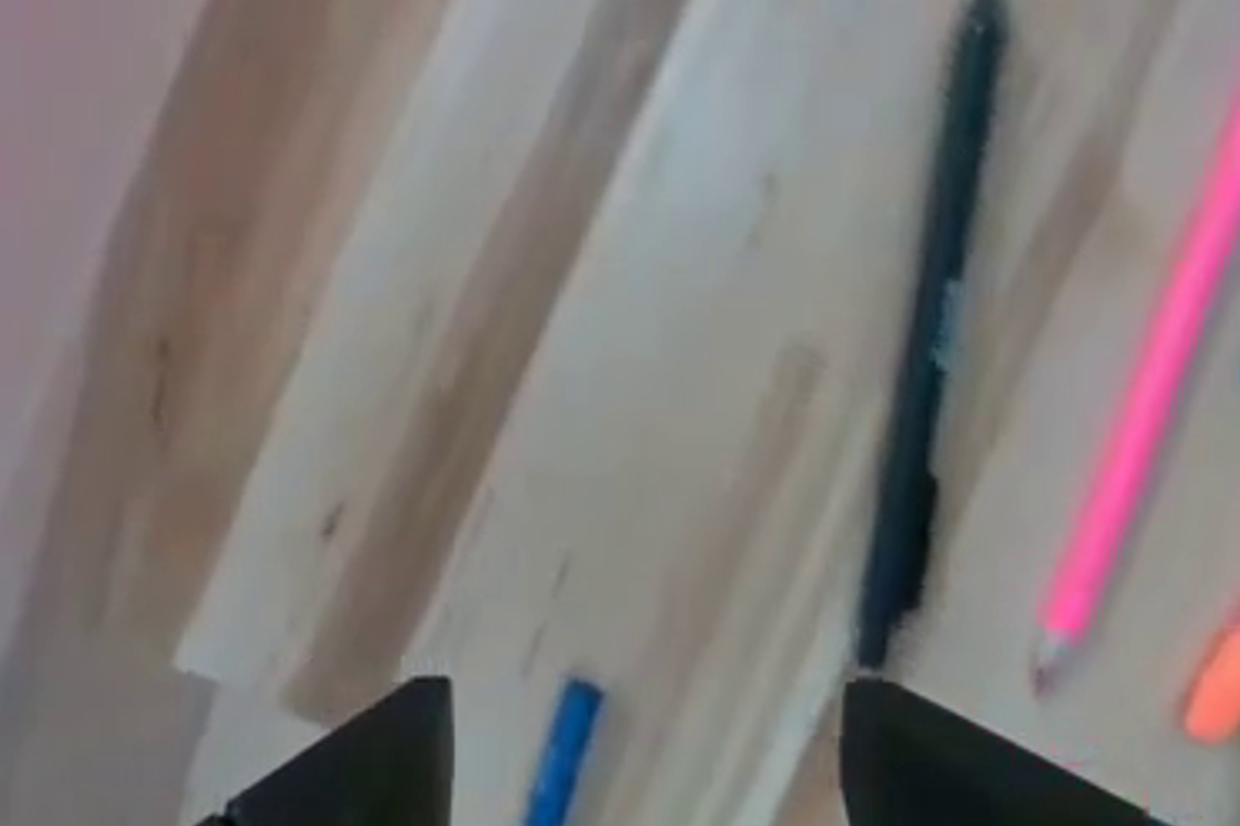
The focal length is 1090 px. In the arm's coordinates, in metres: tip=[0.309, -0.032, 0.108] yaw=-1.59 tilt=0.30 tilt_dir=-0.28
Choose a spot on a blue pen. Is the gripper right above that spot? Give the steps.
Blue pen: pixel (579, 697)
Going straight down, the gripper lands at: (573, 605)
Offset right in the picture ≈ 0.000 m
Offset up in the picture ≈ -0.019 m
Picture right, in the arm's axes = (cos(yaw), sin(yaw)) = (cos(-1.59), sin(-1.59)) = (-0.019, -1.000)
Picture up, in the arm's axes = (-sin(yaw), cos(yaw)) = (1.000, -0.019)
Move = offset right * picture right + offset up * picture up = 0.000 * (-0.019, -1.000) + (-0.019) * (1.000, -0.019) = (-0.019, 0.000) m
New position = tip + move = (0.309, -0.032) + (-0.019, 0.000) = (0.290, -0.032) m
Length of the move = sqrt((-0.019)^2 + 0.000^2) = 0.019 m
Lined up (within 0.02 m)? 0.019 < 0.02, so yes
